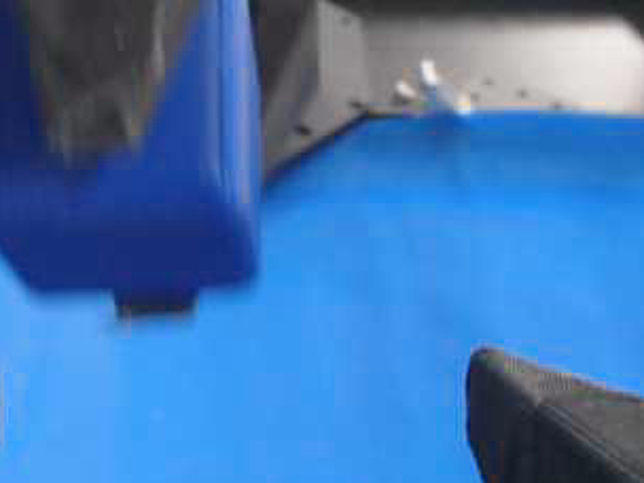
measured depth of the spot at <210, 367> (inches) ... 22.3
greater camera distance (the spot at <354, 90>, the spot at <340, 409>) ... spot at <354, 90>
the spot at <564, 359> observed depth (inches) ... 23.3
the spot at <395, 212> distance from lens (inches) ... 25.9
the spot at <327, 102> depth (from camera) (inches) ... 27.1
measured distance the spot at <354, 90> to the spot at <282, 149> (inches) ... 2.7
estimated depth of the spot at <282, 149> (inches) ... 25.7
